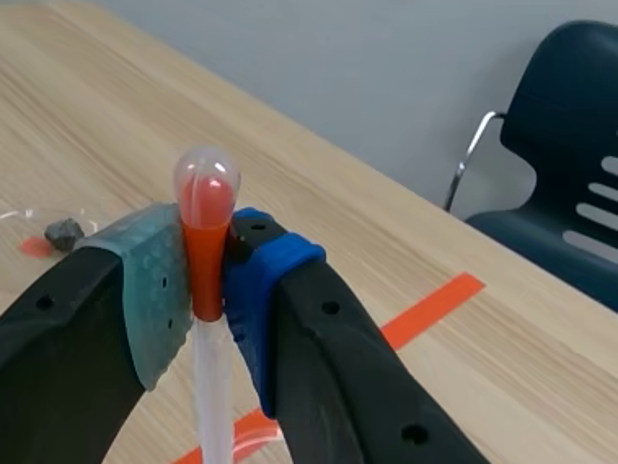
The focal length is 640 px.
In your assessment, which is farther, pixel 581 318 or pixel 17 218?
pixel 581 318

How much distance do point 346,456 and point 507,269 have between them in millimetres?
482

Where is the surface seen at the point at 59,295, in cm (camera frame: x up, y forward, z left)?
(-0.9, 8.6, 3.5)

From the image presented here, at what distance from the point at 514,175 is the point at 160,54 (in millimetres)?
739

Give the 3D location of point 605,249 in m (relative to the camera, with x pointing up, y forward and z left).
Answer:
(-0.031, 1.146, -0.518)

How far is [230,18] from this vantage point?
3.737 feet

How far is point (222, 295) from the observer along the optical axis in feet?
0.398

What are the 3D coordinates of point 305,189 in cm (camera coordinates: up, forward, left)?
(3.7, 56.2, 0.4)

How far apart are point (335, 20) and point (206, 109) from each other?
1.842 feet

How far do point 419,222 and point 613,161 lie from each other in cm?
63.4

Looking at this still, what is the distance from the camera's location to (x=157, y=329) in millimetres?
110

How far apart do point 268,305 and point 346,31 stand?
3.629ft

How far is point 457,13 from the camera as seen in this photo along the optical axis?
1.092 metres

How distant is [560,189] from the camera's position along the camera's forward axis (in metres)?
1.109

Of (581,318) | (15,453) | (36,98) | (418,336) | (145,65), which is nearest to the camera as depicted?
(15,453)

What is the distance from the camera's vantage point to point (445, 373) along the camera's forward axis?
414mm

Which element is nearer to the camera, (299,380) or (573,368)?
(299,380)

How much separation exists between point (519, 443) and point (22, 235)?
0.348 m

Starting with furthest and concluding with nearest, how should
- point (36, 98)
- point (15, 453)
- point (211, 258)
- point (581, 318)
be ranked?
point (36, 98) > point (581, 318) > point (211, 258) > point (15, 453)

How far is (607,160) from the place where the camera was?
104.5 cm

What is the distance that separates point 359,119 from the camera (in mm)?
1241

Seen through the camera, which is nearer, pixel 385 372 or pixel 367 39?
pixel 385 372

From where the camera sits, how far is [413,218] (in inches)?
22.07
